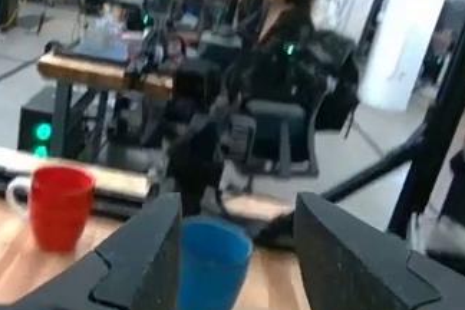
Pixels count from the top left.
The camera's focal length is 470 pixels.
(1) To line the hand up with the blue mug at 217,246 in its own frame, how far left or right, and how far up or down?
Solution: right by 0.5 centimetres / down by 23.5 centimetres
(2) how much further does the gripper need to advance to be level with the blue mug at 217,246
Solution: approximately 34.1 centimetres
